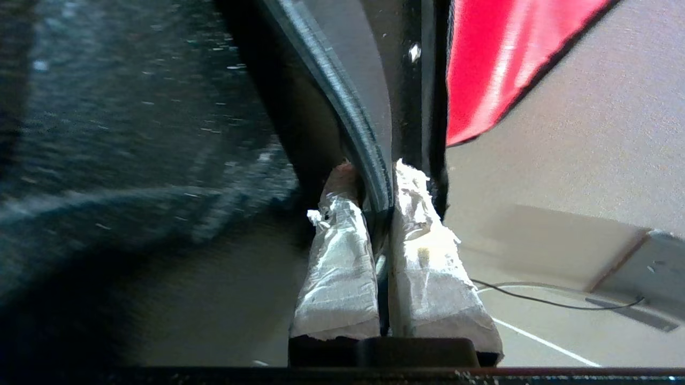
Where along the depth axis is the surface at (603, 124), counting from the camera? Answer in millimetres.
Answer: around 299 mm
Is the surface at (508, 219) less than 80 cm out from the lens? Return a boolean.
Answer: true
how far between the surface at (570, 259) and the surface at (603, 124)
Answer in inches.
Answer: around 8.4 in
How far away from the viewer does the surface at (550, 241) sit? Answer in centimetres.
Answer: around 43.8 cm
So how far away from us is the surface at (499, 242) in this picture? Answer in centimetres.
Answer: around 49.9 cm
